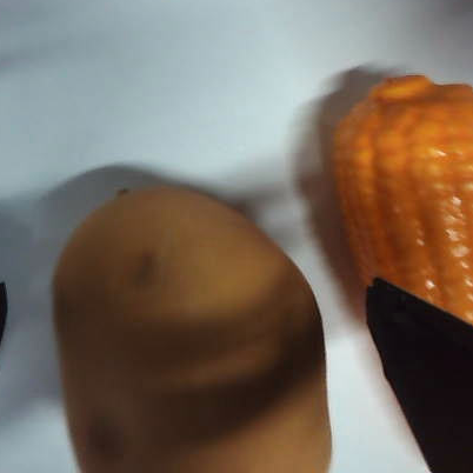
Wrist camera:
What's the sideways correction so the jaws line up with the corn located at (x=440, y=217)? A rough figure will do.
Right by 0.07 m.
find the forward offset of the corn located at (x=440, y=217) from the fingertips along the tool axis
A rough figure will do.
Approximately 0.02 m.
